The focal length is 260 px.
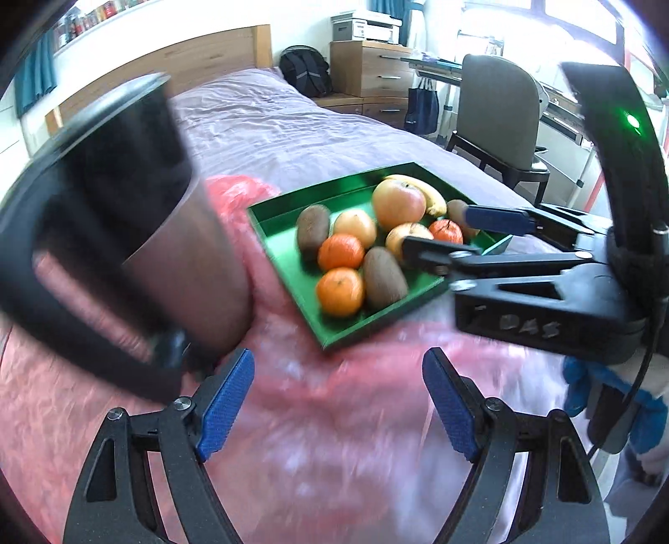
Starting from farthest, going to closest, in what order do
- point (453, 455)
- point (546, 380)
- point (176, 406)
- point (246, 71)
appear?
point (246, 71) > point (546, 380) > point (453, 455) > point (176, 406)

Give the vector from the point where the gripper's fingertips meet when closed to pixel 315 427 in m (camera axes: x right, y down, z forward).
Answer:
(-0.015, 0.077, 0.044)

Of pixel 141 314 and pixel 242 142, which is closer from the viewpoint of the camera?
pixel 141 314

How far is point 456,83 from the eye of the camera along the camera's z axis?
0.916 meters

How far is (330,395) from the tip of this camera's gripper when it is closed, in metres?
0.073

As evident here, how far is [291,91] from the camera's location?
3.398 ft

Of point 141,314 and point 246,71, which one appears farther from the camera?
point 246,71

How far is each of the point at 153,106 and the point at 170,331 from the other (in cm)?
14.5

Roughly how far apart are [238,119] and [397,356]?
0.848 meters

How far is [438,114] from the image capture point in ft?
4.758

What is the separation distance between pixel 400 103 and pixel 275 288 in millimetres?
1853

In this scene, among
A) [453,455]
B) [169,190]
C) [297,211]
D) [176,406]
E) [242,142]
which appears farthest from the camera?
[242,142]

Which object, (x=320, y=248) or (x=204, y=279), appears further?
(x=320, y=248)

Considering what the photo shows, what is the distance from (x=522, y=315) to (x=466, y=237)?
274 mm

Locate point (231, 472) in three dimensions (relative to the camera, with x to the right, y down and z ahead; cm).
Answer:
(-8.0, 14.6, 14.6)

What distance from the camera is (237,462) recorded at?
0.151 meters

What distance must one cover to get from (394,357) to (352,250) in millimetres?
117

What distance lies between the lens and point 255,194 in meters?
0.319

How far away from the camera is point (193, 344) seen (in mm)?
183

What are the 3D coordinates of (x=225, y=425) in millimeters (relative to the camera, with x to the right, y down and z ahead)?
(-40, 52, 78)

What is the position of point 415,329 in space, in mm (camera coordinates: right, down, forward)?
(72, 42, 221)

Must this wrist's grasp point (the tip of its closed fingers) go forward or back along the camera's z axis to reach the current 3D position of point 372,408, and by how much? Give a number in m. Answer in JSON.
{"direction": "forward", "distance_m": 0.043}

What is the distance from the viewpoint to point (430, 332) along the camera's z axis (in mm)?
212

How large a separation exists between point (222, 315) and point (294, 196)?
0.203m

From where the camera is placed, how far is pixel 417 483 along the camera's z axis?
0.463 feet

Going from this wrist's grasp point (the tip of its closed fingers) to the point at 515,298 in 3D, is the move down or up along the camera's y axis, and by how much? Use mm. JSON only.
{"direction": "up", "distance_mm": 29}

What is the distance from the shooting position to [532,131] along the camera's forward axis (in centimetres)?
63.3
